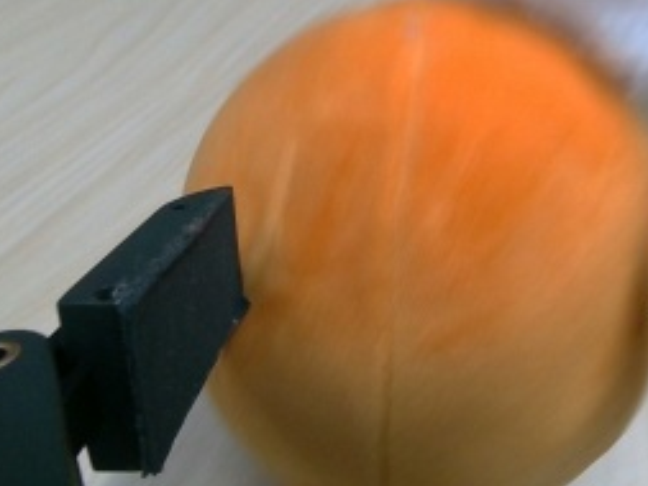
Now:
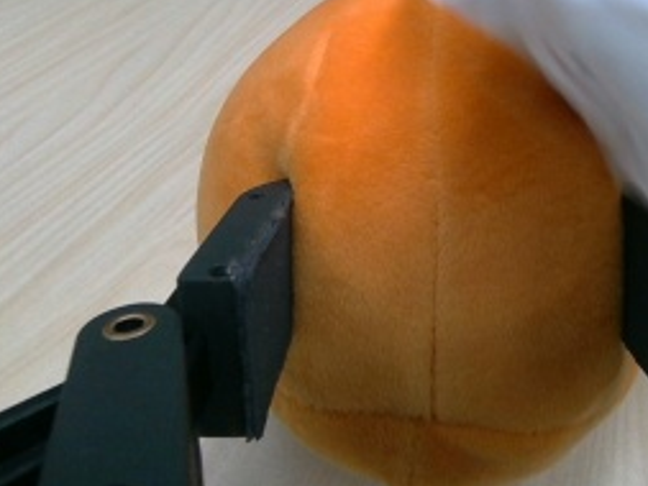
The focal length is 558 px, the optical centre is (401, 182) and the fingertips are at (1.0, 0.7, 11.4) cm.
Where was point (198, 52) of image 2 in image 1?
[190, 19]
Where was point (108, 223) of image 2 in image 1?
[108, 181]
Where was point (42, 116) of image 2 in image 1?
[30, 76]
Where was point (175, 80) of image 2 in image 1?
[169, 45]
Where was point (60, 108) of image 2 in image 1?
[49, 69]
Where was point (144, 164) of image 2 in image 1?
[142, 125]
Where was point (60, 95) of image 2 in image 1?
[48, 57]
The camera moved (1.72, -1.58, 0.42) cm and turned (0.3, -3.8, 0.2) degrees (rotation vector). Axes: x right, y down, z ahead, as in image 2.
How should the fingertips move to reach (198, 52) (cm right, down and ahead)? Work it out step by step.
Same point in image 1: (190, 19)
Lens distortion: small
Corrected for the turn = (190, 19) rotated by (-0.3, 3.8, -0.2) degrees = (231, 26)
Parallax in x = 231 - 198 = 33 px
Pixels from centre = 231 - 401 = -170 px
Depth = (focal length * move right - pixels from centre * move ahead) / parallax = (558 * 1.72 - (-170) * 0.42) / 33 = (959.76 - (-71.4)) / 33 = 1031.16 / 33 = 31.2 cm
Right of the camera = (x - centre x) * depth / focal length = (198 - 401) * 31.2 / 558 = -11.4 cm
Down from the camera = (y - centre y) * depth / focal length = (52 - 182) * 31.2 / 558 = -7.3 cm
From the fingertips = (right, down, depth) - fingertips = (-11.4, -7.3, 31.2) - (1.0, 0.7, 11.4) = (-12.4, -8.0, 19.8) cm
Between the fingers? no
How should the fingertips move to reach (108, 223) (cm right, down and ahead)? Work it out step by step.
Same point in image 1: (108, 181)
Lens distortion: small
Corrected for the turn = (108, 181) rotated by (-0.3, 3.8, -0.2) degrees = (154, 185)
Parallax in x = 154 - 108 = 46 px
Pixels from centre = 154 - 401 = -247 px
Depth = (focal length * move right - pixels from centre * move ahead) / parallax = (558 * 1.72 - (-247) * 0.42) / 46 = (959.76 - (-103.74)) / 46 = 1063.5 / 46 = 23.1 cm
Right of the camera = (x - centre x) * depth / focal length = (108 - 401) * 23.1 / 558 = -12.1 cm
Down from the camera = (y - centre y) * depth / focal length = (223 - 182) * 23.1 / 558 = 1.7 cm
From the fingertips = (right, down, depth) - fingertips = (-12.1, 1.7, 23.1) - (1.0, 0.7, 11.4) = (-13.1, 1.0, 11.7) cm
Between the fingers? no
